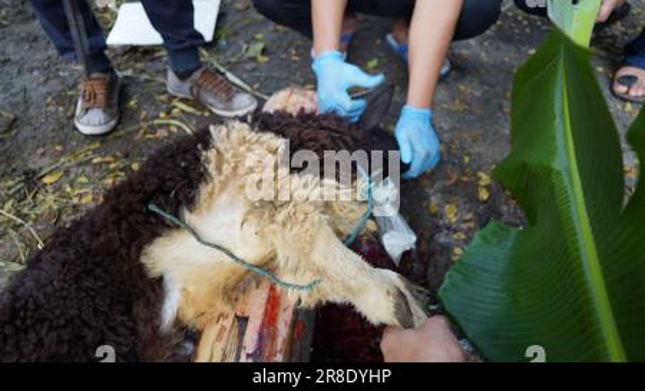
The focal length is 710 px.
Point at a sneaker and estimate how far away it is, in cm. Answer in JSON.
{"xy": [212, 93], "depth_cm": 203.8}
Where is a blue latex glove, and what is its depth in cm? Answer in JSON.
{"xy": [417, 141], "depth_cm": 164.9}
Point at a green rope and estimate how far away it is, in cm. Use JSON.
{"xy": [257, 268], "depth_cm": 112.8}
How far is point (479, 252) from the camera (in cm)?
106.5
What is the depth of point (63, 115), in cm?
210.4
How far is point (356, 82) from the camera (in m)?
1.69
